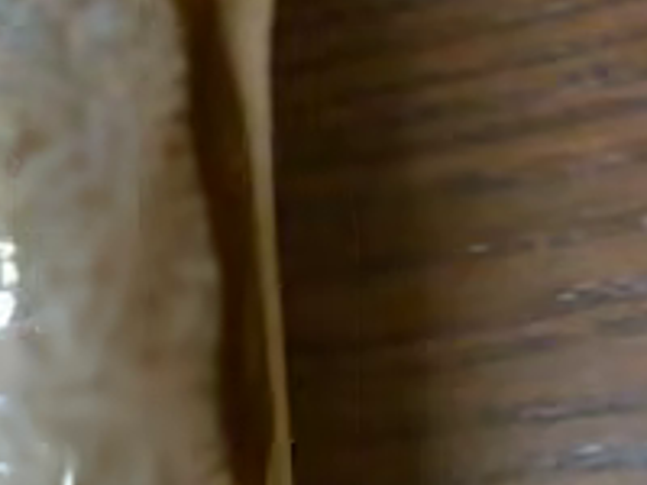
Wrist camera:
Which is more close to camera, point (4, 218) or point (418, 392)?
point (4, 218)

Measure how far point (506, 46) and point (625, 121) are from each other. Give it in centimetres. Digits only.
1.1

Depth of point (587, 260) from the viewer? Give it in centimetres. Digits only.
9.3

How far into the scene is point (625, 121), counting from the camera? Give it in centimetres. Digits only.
9.2

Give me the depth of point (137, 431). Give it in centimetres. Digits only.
7.4

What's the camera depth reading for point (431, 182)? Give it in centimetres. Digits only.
9.2

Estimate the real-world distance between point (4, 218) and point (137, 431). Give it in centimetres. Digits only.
1.8

